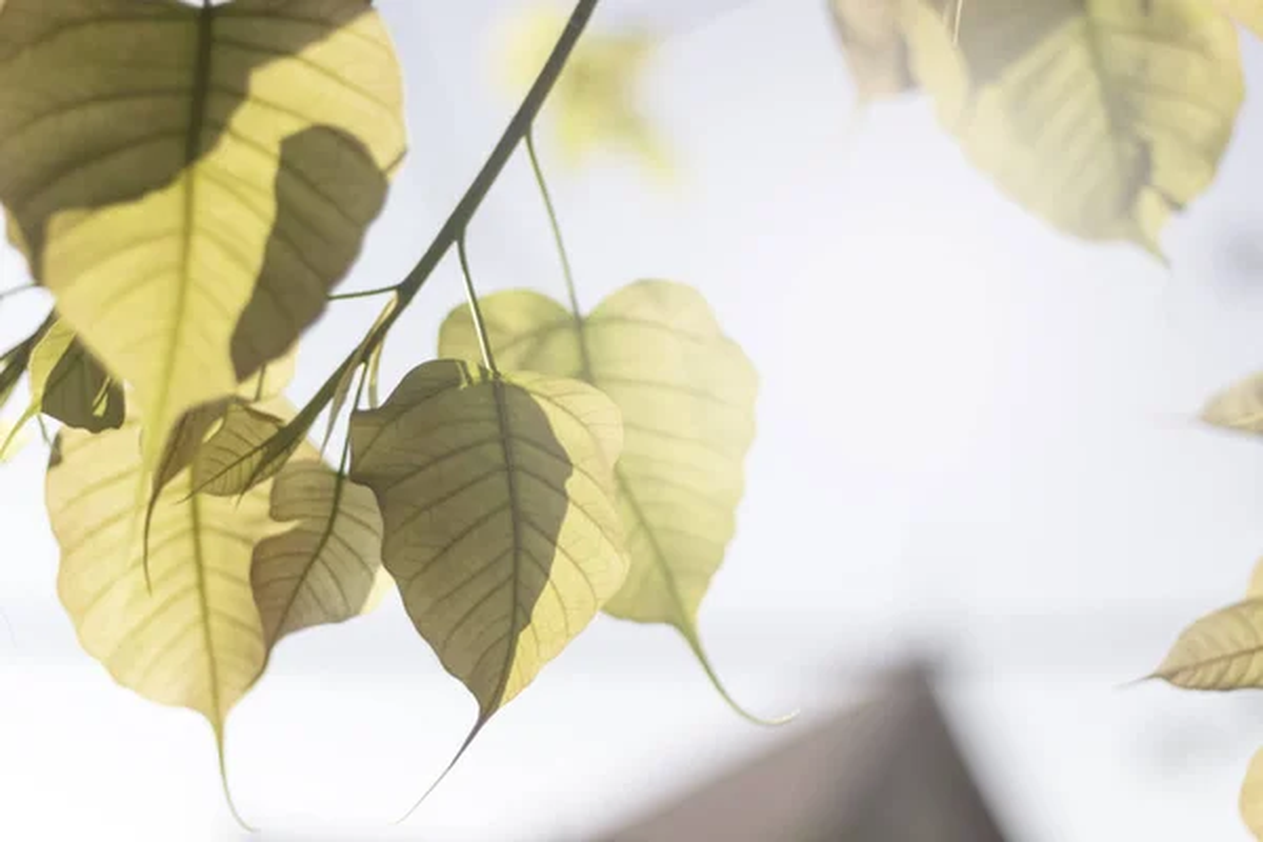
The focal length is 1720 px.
Seen from the camera, the leaf stem at 554,224 lies at a depth of 18.5 inches.
Along the camera's viewing axis, the leaf at 657,419 is 17.9 inches out.
Point 367,95 has a depth from the camera of 13.4 inches.
